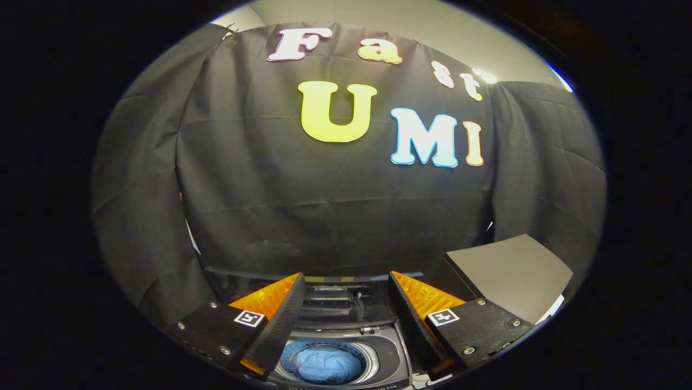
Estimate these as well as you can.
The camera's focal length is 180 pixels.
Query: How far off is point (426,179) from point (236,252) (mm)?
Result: approximately 925 mm
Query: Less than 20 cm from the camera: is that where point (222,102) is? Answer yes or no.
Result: no
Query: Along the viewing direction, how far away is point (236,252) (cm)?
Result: approximately 61.2 cm
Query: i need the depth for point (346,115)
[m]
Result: approximately 0.628 m
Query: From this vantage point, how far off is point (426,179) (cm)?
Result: approximately 76.0 cm
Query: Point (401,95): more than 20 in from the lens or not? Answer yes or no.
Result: yes
